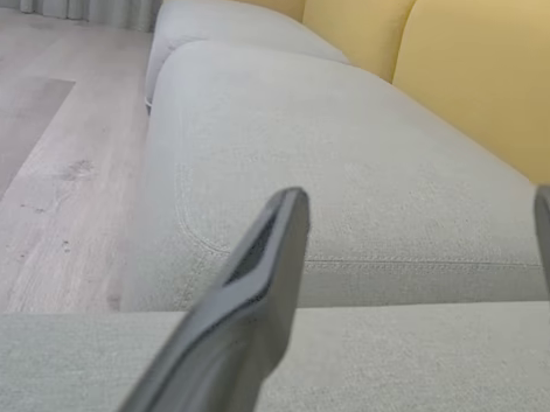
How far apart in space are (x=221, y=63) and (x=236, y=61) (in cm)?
4.8

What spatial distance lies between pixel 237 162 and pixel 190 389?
2.021ft

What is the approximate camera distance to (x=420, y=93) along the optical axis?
4.577ft

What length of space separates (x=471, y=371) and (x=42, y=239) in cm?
99.9

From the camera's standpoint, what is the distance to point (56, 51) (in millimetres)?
2616

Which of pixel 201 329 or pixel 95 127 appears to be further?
pixel 95 127

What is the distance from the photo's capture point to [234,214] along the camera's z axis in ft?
1.899

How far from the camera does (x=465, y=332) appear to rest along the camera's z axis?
383 mm

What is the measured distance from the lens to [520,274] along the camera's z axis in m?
0.585

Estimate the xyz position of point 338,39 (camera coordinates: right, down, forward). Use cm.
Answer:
(22.4, -61.2, 206.4)

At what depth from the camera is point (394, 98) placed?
1.170 m

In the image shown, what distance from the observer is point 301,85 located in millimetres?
1088

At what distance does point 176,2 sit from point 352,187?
1.847m

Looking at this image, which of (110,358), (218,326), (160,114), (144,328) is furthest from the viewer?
(160,114)

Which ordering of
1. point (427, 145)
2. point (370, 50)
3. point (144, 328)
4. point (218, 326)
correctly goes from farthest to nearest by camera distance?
point (370, 50)
point (427, 145)
point (144, 328)
point (218, 326)

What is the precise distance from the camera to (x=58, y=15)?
3.417 meters

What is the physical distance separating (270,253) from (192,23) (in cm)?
179.8

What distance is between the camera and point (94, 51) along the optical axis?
9.038 ft

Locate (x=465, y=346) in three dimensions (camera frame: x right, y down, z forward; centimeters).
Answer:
(12.2, 9.2, 36.1)

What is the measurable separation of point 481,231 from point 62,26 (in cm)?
306.1

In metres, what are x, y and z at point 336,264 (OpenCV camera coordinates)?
(0.058, 0.055, 0.546)

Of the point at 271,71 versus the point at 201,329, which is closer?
the point at 201,329

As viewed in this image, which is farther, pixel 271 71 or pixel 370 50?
pixel 370 50
